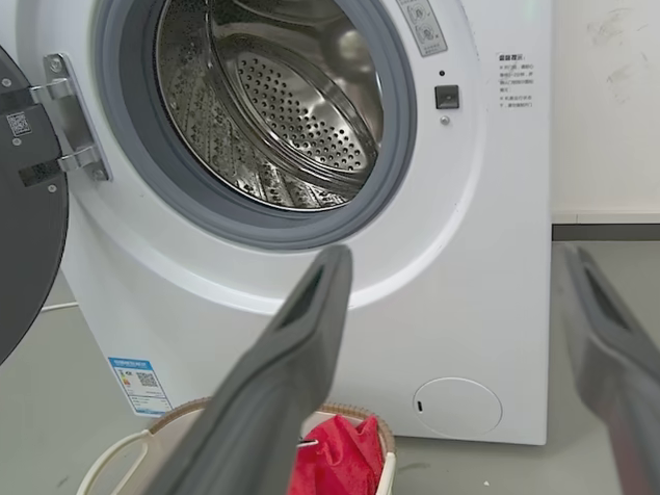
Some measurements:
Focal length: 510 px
What's the range from the camera to the spot at pixel (535, 200)? (in centimeters) Roughly is fine. Say it as you would aloud.
Answer: Forty-seven centimetres.
How far is the spot at pixel (333, 270) located from the washing machine seen at (457, 205)? (in centimeters) Roughly is fine. Say it as you would aloud.
Answer: Forty-three centimetres.
